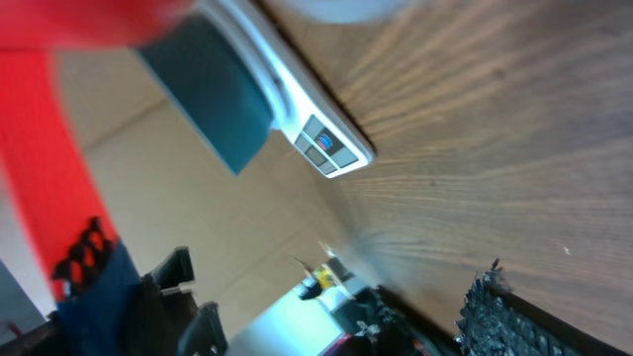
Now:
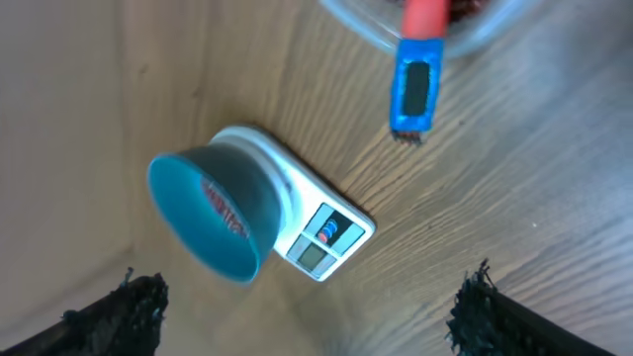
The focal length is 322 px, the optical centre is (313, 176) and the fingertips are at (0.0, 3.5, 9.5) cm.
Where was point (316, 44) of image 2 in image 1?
out of view
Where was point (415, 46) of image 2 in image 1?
out of view
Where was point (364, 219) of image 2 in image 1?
[359, 144]
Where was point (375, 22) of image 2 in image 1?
out of view
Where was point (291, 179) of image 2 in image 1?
[279, 73]
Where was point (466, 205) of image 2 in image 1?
[480, 184]
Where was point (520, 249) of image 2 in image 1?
[538, 261]
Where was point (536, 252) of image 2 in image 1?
[559, 275]
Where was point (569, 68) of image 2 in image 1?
out of view
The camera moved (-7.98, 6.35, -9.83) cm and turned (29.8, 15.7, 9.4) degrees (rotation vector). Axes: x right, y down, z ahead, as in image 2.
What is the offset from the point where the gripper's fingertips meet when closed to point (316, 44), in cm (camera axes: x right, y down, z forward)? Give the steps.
In image 1: out of view, so can't triangulate
Depth by eye ≈ 28.0 cm
Right of the camera = (x - centre x) * depth / focal length = (316 - 313) * 28.0 / 322 = 0.3 cm
Down from the camera = (y - centre y) * depth / focal length = (44 - 176) * 28.0 / 322 = -11.5 cm
Offset = (right, down, depth) - fingertips = (0.3, -11.5, 28.0) - (0.0, 3.5, 9.5) = (0.3, -15.0, 18.5) cm
Between the fingers? no
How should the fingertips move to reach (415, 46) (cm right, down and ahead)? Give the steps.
In image 1: out of view, so can't triangulate
Depth by eye ≈ 15.6 cm
Right of the camera = (x - centre x) * depth / focal length = (415 - 313) * 15.6 / 322 = 4.9 cm
Down from the camera = (y - centre y) * depth / focal length = (46 - 176) * 15.6 / 322 = -6.3 cm
Offset = (right, down, depth) - fingertips = (4.9, -6.3, 15.6) - (0.0, 3.5, 9.5) = (4.9, -9.8, 6.1) cm
Between the fingers? no
